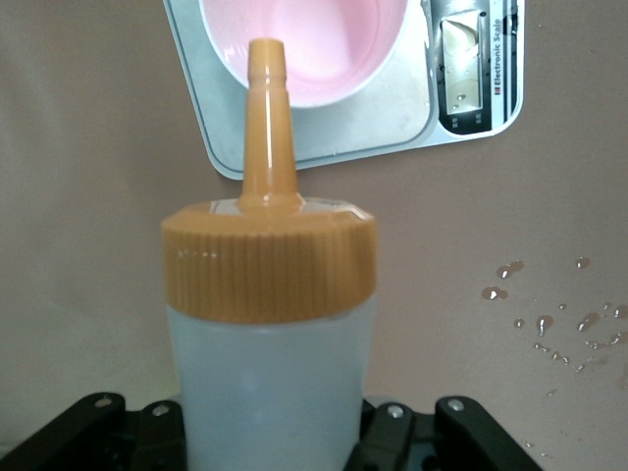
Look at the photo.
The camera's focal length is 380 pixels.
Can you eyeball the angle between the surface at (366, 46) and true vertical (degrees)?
83
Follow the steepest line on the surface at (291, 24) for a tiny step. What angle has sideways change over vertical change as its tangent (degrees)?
68
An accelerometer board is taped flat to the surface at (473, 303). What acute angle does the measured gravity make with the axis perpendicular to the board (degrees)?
0
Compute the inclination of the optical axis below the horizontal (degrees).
67
